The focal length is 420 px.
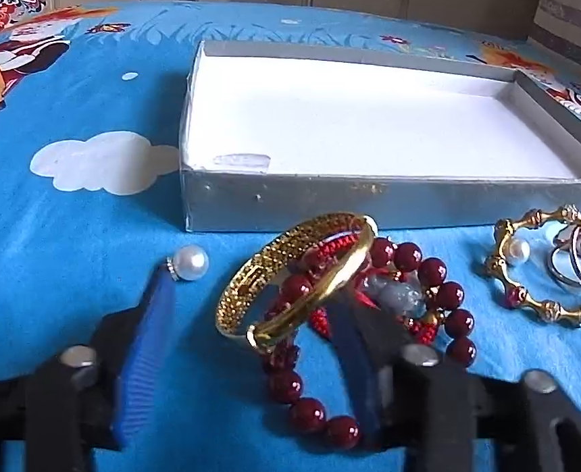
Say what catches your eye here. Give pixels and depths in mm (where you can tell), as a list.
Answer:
- silver tray (407, 198): 179 mm
- loose pearl (189, 263): 154 mm
- gold bangle (299, 275)

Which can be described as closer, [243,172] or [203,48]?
[243,172]

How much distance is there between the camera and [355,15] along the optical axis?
19.79 inches

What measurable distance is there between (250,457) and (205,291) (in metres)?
0.067

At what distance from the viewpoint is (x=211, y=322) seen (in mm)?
147

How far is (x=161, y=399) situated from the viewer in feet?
0.402

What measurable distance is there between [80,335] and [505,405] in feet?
0.431

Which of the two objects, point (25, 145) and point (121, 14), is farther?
point (121, 14)

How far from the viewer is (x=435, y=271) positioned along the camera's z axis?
0.515 ft

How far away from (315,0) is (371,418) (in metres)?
0.907

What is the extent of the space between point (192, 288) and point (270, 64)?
0.197 metres

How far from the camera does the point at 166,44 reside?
0.350 metres

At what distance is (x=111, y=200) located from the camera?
0.185 metres

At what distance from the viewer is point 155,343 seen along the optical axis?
0.298 feet

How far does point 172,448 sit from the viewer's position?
11.1cm

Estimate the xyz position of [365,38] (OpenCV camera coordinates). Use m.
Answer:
(0.089, -0.221, 0.431)

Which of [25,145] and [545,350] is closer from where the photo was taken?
[545,350]

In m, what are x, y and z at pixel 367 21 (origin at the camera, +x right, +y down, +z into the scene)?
(0.107, -0.278, 0.491)
